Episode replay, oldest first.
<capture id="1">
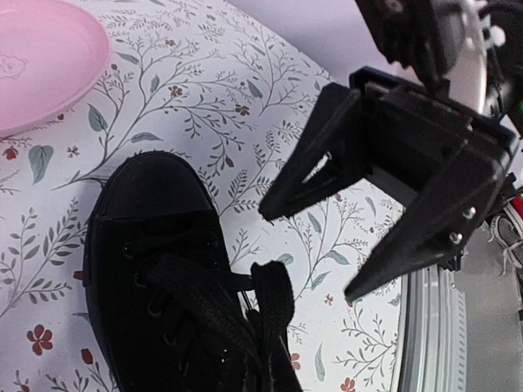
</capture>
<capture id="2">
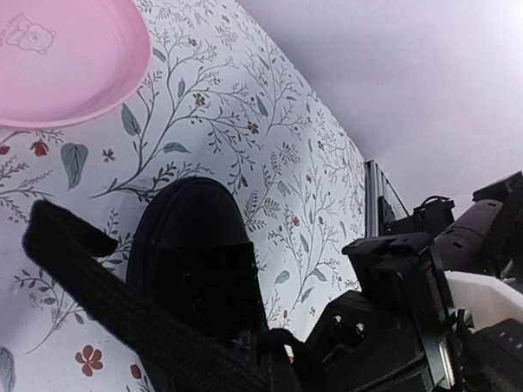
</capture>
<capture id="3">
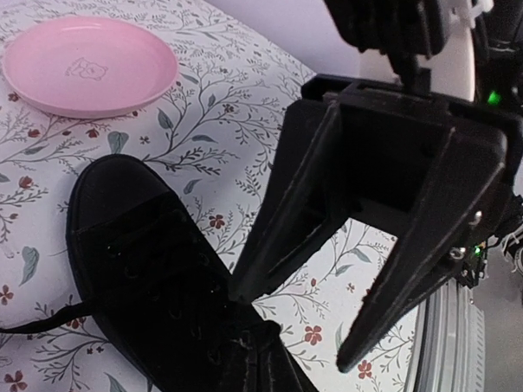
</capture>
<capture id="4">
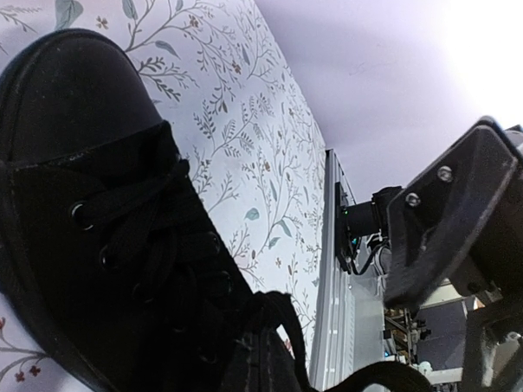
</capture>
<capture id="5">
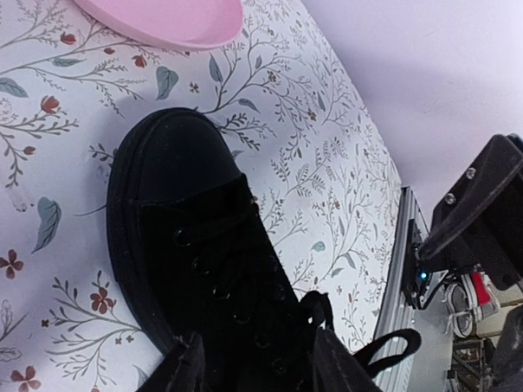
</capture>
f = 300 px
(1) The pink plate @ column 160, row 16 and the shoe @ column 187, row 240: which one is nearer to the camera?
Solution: The shoe.
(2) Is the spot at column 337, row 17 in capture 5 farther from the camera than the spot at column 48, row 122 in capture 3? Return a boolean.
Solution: True
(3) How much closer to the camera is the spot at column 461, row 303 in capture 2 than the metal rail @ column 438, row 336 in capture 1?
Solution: 18.6 cm.
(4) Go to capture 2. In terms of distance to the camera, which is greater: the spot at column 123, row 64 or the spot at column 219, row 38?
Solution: The spot at column 219, row 38.
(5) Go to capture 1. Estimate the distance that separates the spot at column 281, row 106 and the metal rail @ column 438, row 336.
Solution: 35.3 cm.
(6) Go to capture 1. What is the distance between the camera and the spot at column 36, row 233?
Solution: 14.7 cm.
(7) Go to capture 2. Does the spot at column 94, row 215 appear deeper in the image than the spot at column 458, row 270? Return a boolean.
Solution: True
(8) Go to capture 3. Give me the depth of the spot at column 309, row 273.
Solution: 25.4 cm.
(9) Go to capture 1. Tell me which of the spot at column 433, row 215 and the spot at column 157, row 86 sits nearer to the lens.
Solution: The spot at column 433, row 215.
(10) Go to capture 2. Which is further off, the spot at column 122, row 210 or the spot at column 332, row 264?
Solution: The spot at column 332, row 264.
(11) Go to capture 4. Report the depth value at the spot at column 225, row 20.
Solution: 31.5 cm.
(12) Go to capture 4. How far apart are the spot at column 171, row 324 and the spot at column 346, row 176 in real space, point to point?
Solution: 72.5 cm.
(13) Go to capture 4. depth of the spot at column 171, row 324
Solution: 9.1 cm.
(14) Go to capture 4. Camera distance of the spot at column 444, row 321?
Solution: 283.2 cm.
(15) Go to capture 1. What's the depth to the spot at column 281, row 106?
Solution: 35.3 cm.
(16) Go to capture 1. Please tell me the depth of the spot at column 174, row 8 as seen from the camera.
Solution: 35.7 cm.
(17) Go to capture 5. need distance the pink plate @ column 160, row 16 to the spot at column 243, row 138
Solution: 12.8 cm.
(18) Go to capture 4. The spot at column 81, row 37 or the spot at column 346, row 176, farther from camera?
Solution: The spot at column 346, row 176.
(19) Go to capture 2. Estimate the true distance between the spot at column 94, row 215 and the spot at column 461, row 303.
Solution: 20.7 cm.
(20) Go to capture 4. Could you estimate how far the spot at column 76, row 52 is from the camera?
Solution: 7.9 cm.
